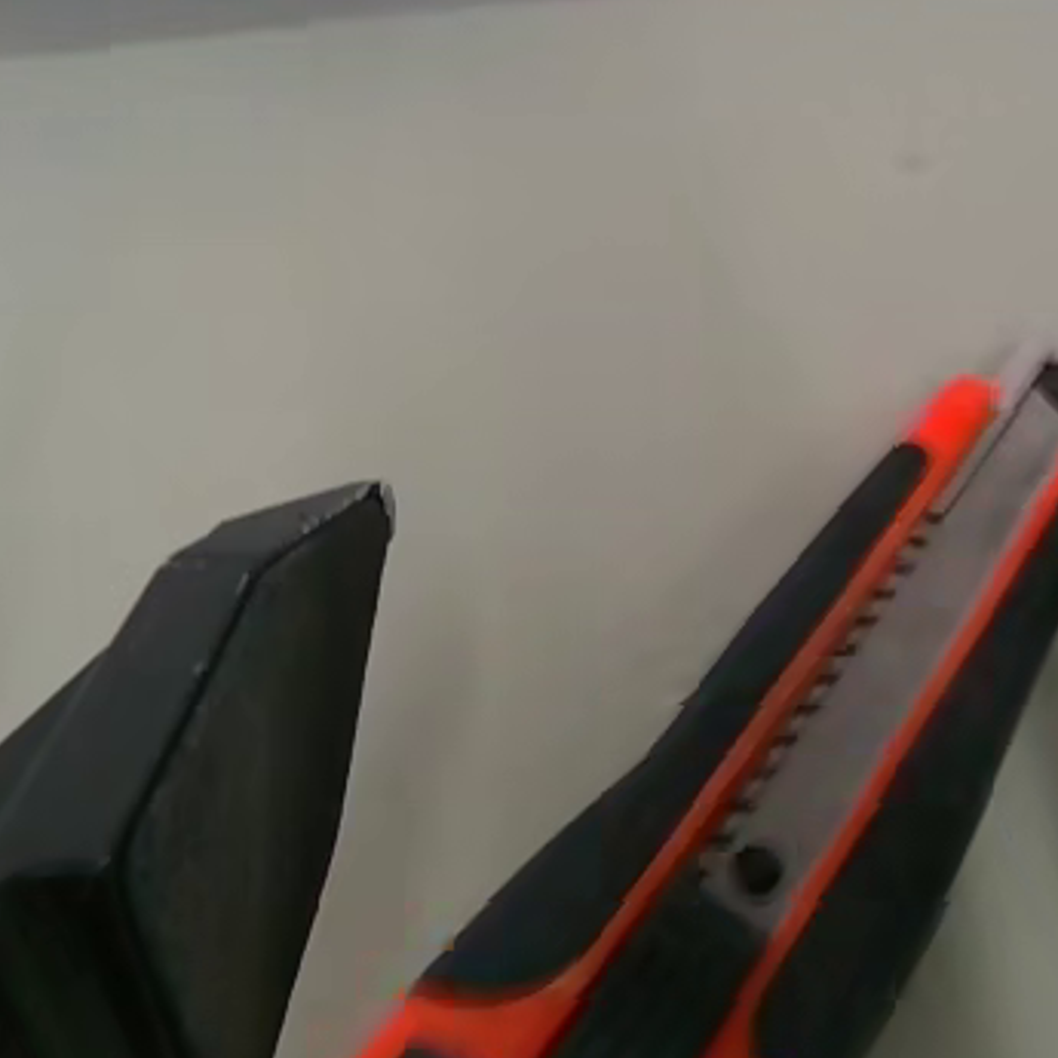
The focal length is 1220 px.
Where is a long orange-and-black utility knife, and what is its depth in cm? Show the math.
Location: (688, 967)
Opposite edges: (664, 739), (914, 960)
Apparent size = √((914 - 664)² + (960 - 739)²) = 334 px
Real size ≈ 3.3 cm
Distance from the camera = focal length · real size / apparent size = 1220 · 3.3 / 334 = 12.1 cm
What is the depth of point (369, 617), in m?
0.097
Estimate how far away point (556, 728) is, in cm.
13.7
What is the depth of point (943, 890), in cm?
12.0
